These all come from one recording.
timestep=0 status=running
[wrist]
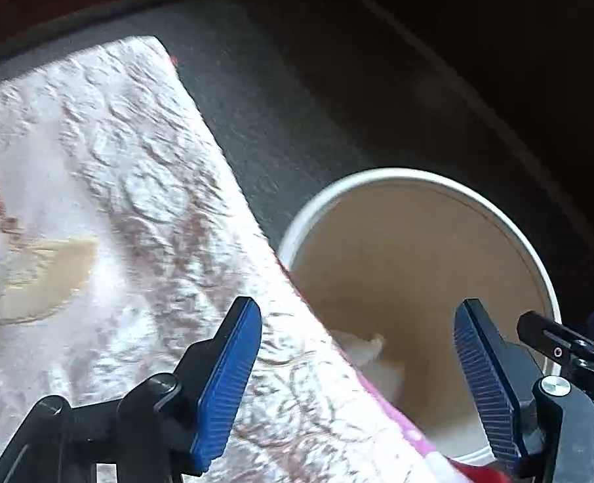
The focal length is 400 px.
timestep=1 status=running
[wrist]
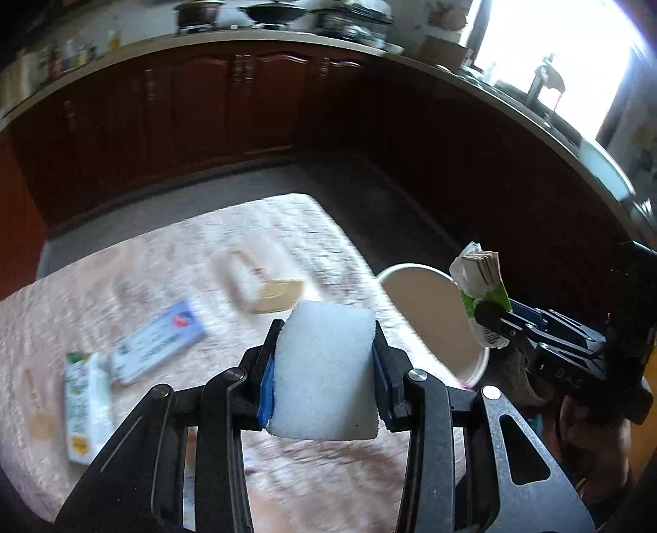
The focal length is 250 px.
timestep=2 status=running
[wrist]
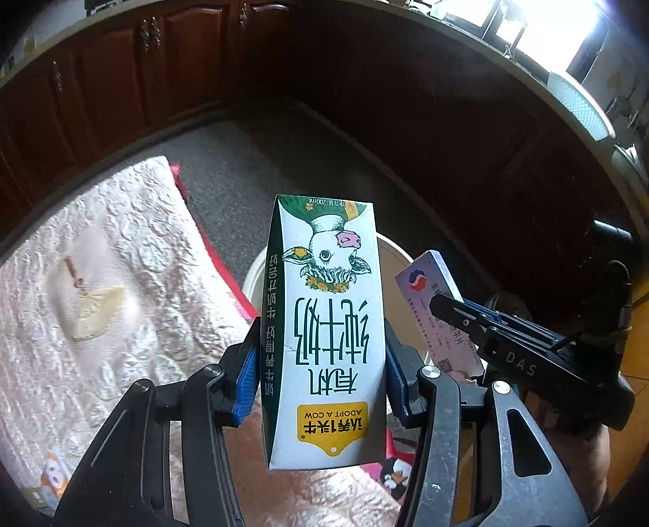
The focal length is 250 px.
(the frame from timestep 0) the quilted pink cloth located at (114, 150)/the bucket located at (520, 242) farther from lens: the bucket
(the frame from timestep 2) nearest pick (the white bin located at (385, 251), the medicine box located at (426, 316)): the medicine box
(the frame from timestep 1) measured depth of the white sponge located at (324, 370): 0.09 m
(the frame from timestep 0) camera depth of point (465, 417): 0.37 m
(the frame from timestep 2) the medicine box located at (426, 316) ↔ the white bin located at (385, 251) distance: 0.20 m
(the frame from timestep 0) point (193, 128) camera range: 0.23 m
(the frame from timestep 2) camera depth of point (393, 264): 0.38 m
